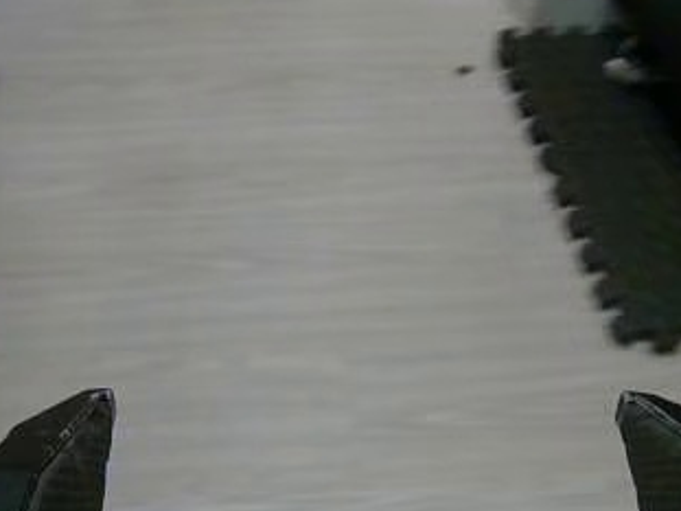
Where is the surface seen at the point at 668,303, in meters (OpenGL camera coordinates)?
(0.360, -0.055, -1.008)

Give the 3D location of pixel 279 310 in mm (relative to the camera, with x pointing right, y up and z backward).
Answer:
(-69, -63, -995)

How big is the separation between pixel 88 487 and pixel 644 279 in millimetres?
1004

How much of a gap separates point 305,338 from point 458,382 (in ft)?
0.558

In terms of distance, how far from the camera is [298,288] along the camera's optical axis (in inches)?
40.08

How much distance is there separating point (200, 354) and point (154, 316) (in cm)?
7.2

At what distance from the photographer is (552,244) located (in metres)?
1.089

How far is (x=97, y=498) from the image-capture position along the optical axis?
0.329 feet

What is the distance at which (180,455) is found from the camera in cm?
87.5

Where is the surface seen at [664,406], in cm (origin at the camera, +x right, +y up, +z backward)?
(3.6, -1.7, -10.2)

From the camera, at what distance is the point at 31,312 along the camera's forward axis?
96.4cm

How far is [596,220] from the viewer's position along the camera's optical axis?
1092 mm

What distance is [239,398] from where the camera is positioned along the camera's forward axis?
0.921 m

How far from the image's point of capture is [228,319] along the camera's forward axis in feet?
3.221

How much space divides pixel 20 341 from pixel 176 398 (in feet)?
0.601

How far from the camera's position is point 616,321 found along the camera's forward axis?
39.66 inches
